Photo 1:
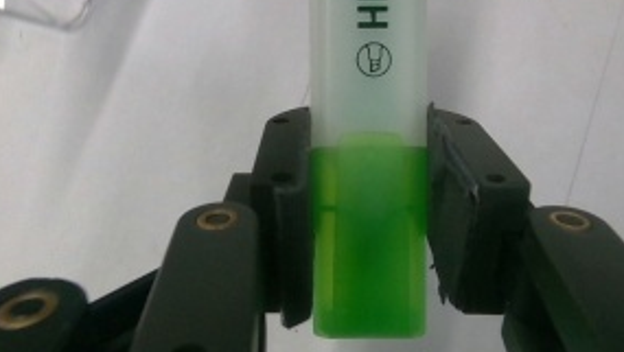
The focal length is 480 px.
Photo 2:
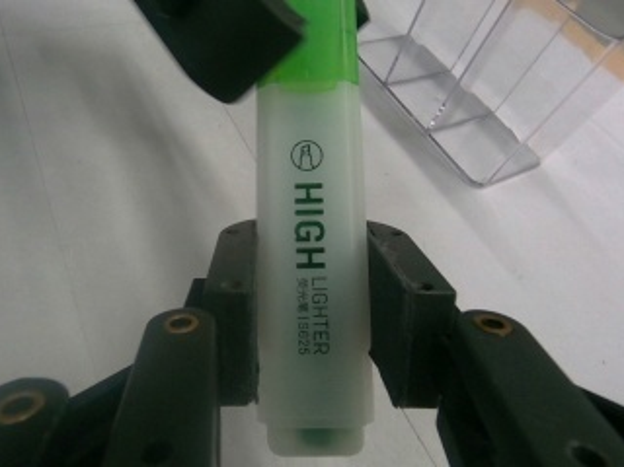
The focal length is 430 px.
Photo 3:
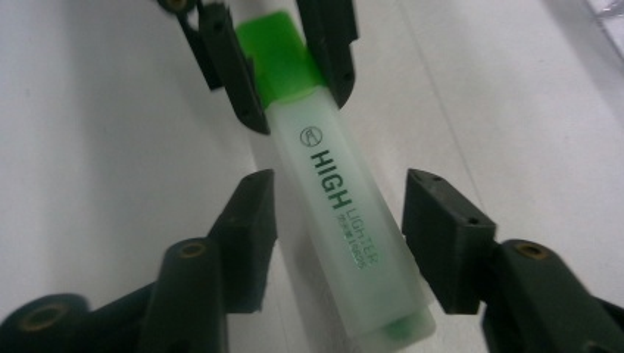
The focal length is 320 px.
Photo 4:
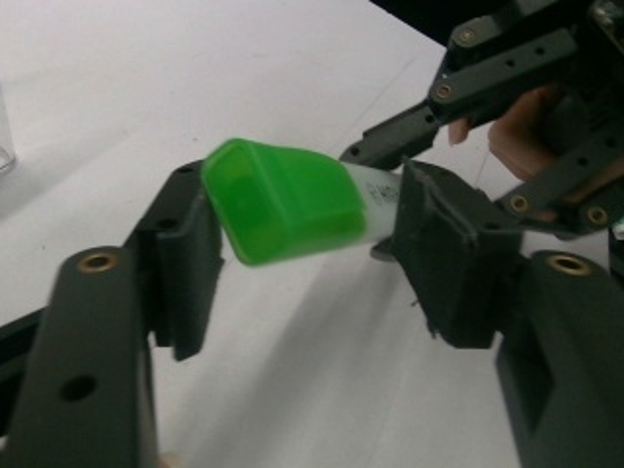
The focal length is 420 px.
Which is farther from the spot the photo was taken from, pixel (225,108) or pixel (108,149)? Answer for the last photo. pixel (225,108)
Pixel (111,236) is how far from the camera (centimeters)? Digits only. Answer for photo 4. 17.6
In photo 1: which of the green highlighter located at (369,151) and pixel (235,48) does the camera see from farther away pixel (235,48)
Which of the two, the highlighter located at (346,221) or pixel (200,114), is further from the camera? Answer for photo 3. pixel (200,114)
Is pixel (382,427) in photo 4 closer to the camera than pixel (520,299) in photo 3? No.
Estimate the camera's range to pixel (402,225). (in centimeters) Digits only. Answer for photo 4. 11.3
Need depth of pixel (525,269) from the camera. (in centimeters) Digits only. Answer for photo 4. 8.2
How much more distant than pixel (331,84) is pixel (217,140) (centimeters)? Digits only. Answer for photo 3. 2.5
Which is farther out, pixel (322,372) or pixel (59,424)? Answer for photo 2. pixel (322,372)
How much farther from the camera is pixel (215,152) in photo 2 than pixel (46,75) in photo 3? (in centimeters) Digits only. 6.0
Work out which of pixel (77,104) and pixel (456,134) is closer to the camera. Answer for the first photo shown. pixel (456,134)
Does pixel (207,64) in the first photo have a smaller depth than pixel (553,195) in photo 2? Yes.
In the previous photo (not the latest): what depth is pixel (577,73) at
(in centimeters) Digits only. 16.0
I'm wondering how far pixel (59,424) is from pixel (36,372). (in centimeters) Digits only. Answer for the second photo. 9.6
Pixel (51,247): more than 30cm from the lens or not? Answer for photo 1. No.
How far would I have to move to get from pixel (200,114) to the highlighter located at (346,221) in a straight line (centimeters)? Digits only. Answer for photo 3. 8.4
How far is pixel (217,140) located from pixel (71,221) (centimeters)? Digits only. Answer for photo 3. 6.4
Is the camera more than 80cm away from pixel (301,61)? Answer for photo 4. No.
